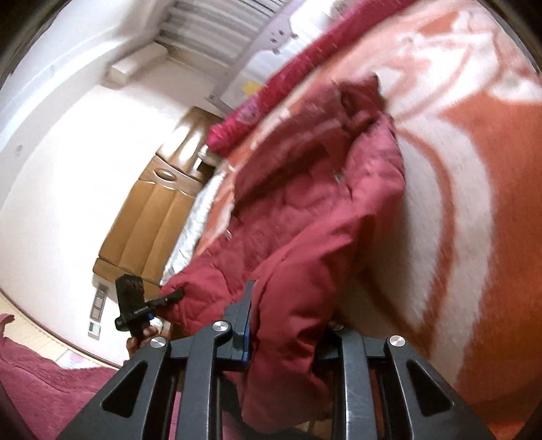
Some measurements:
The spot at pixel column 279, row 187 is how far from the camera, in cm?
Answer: 39.9
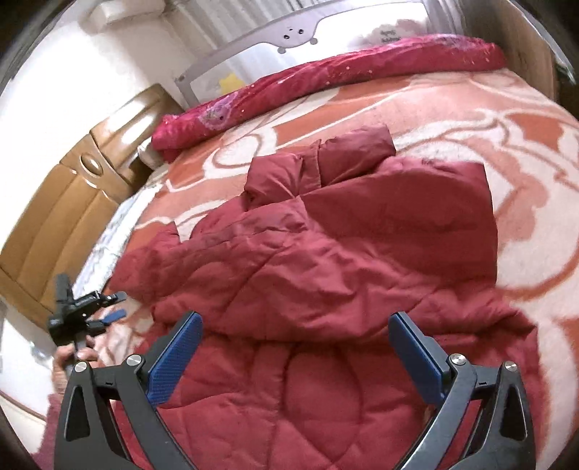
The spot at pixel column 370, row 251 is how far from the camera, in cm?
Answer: 18.6
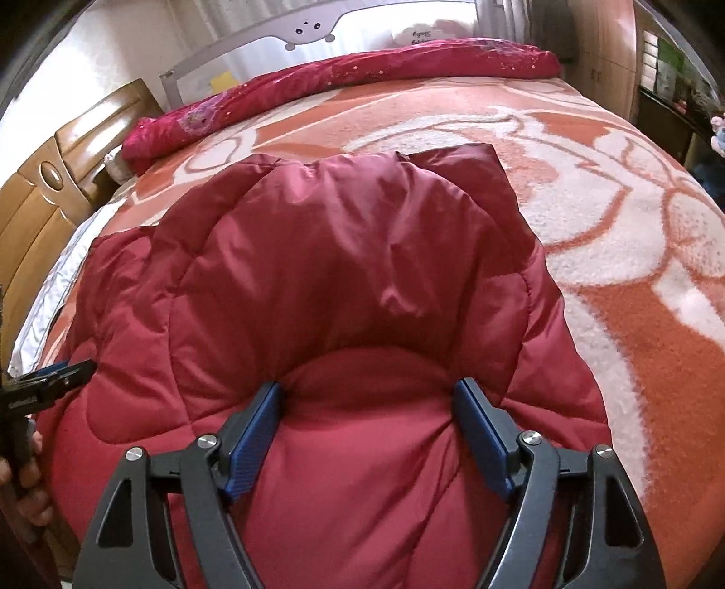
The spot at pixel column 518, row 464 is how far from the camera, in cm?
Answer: 6.3
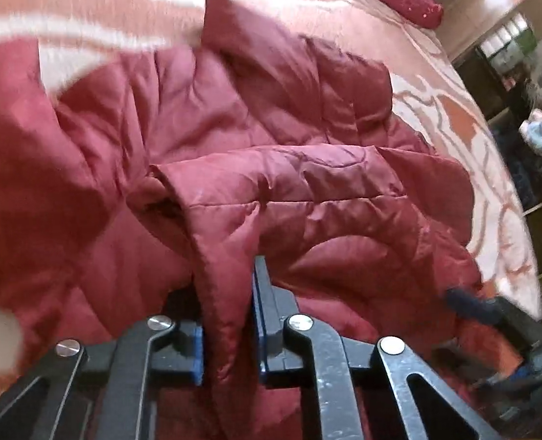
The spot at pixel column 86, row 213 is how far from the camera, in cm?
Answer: 13.4
